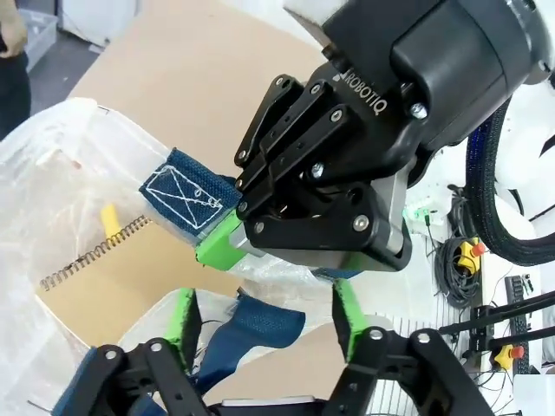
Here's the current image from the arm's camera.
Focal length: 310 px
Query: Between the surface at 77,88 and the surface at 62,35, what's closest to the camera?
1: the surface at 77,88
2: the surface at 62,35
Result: 1
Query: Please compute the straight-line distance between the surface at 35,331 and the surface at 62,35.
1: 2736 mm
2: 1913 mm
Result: 2
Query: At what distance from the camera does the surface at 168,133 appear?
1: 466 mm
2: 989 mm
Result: 1
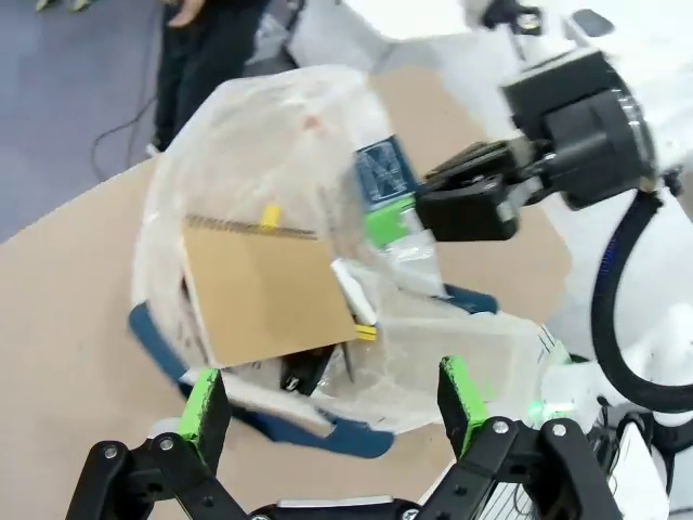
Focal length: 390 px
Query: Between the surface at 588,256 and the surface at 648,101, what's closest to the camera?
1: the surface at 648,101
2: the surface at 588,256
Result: 1
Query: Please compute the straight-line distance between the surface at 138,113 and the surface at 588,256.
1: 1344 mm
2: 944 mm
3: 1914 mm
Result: 3
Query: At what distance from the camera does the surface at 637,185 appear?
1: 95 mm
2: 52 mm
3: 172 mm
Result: 3
